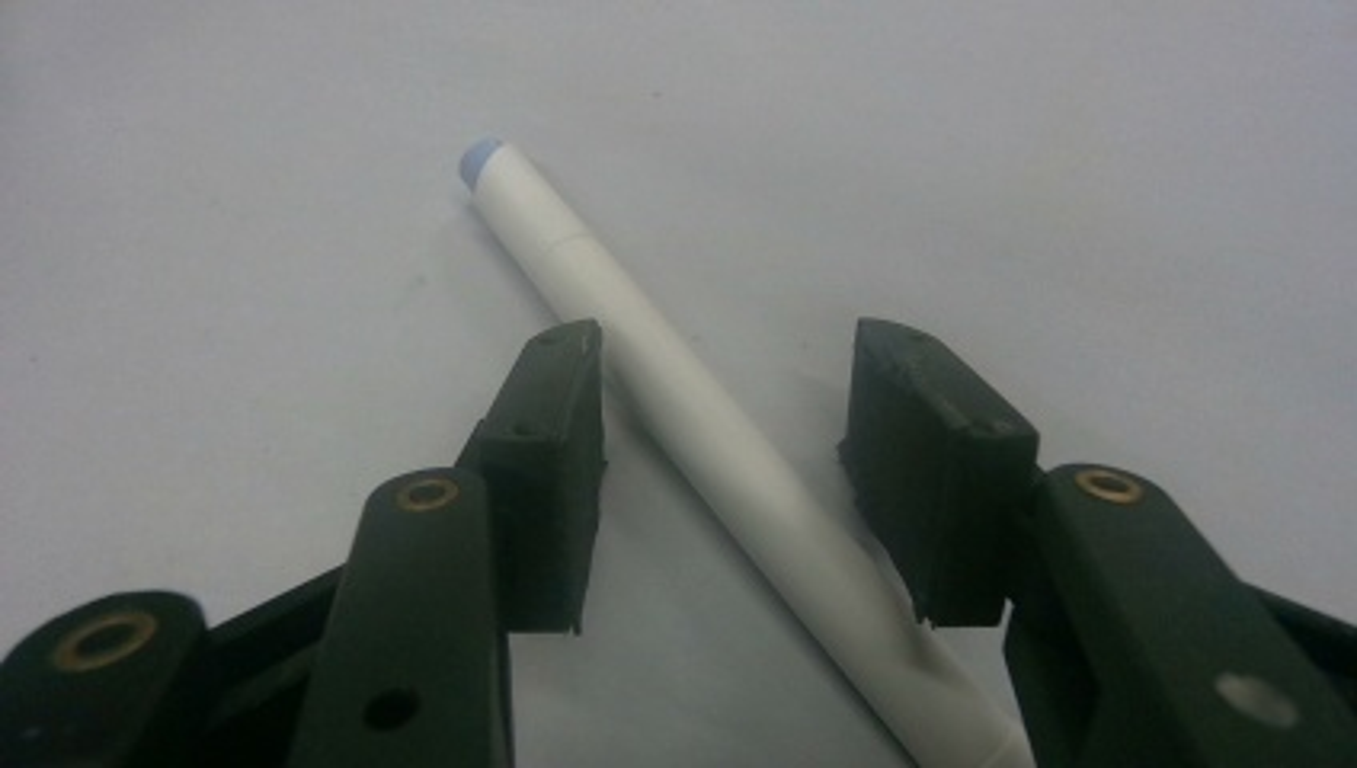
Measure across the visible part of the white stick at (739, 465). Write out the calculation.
Real span: about 1.1 cm
Edges: (705, 496), (766, 443)
Span in pixels = sqrt((766 - 705)^2 + (496 - 443)^2) = 81 px
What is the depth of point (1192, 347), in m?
0.12
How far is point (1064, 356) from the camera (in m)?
0.12
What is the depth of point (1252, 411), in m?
0.11
